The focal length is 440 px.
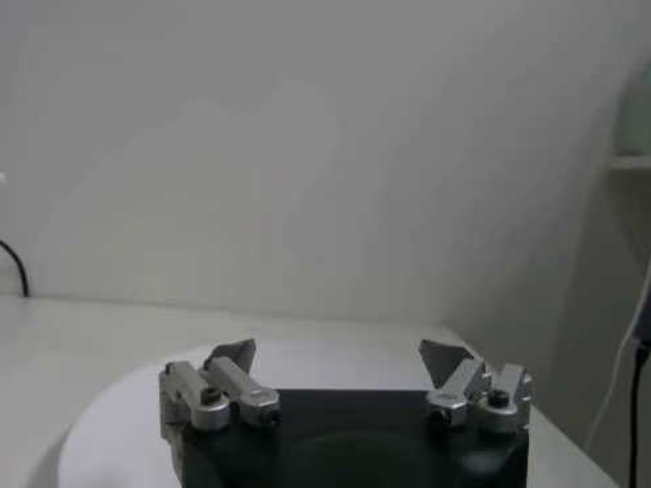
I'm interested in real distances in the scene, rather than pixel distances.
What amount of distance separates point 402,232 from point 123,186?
41.0 cm

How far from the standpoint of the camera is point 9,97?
22.82 inches

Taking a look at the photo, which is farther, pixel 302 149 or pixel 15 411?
pixel 302 149

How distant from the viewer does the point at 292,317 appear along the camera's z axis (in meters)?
0.657

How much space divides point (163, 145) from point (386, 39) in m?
0.344

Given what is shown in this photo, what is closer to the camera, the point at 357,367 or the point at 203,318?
the point at 357,367

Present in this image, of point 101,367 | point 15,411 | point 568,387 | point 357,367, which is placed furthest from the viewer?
point 568,387

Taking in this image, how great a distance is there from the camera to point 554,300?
706 mm

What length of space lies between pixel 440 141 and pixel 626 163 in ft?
0.933

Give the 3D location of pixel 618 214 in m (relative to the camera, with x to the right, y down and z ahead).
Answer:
(0.464, -0.047, 0.690)

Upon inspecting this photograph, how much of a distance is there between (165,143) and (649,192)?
0.746 metres

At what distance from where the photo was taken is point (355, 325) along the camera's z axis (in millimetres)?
651

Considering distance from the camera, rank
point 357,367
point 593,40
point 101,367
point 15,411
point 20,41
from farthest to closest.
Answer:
1. point 593,40
2. point 20,41
3. point 357,367
4. point 101,367
5. point 15,411

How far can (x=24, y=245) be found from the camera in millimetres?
610

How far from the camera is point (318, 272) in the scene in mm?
658

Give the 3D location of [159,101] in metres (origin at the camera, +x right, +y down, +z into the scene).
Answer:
(-0.229, -0.197, 0.595)

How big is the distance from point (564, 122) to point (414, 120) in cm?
23.1

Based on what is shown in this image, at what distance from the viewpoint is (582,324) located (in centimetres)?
71.9

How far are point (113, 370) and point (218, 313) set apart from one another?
0.705 ft

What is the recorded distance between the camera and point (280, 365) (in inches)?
19.32

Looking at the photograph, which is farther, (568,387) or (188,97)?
(568,387)

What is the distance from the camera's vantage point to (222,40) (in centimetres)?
58.7

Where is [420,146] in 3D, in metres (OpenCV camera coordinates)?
(0.139, -0.142, 0.638)
